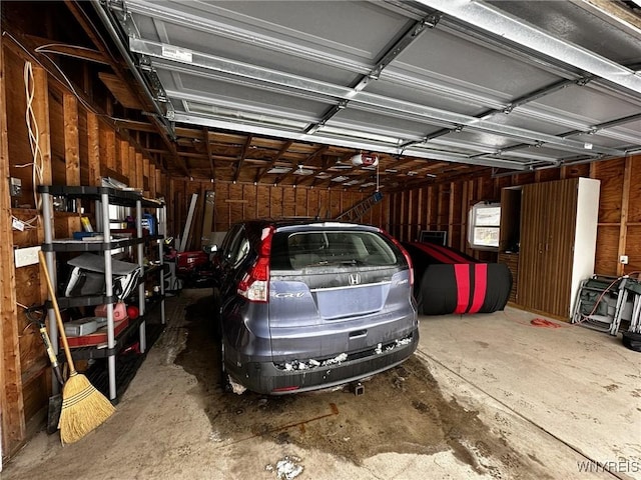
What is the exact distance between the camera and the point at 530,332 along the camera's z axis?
3.75 meters

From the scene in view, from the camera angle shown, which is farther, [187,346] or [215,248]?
[215,248]

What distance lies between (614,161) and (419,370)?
4.68 metres

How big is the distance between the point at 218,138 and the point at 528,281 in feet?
19.0

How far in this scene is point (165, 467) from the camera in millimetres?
1542

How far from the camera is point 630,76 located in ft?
6.28

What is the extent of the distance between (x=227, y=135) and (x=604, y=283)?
6.00 metres

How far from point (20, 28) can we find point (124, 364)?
2689 mm

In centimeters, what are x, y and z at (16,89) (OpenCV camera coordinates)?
(-201, -99, 180)

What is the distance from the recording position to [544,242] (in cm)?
465

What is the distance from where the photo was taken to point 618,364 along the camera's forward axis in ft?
9.50

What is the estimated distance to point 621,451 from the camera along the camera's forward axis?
1.73 meters

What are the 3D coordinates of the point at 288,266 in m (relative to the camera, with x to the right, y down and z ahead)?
(-0.21, 0.17, 1.79)

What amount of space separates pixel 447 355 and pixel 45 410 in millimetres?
3516

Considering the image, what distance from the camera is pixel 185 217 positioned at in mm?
7898

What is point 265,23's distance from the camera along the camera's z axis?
1559mm

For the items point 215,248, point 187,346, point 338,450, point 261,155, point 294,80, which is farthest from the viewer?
point 261,155

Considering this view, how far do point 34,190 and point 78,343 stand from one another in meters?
1.14

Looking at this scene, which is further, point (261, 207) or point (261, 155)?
point (261, 207)

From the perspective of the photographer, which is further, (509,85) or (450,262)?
(450,262)

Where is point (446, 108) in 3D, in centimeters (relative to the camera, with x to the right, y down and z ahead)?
(123, -128, 266)

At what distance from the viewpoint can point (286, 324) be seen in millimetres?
1726

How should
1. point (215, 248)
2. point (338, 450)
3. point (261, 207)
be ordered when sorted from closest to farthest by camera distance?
point (338, 450)
point (215, 248)
point (261, 207)
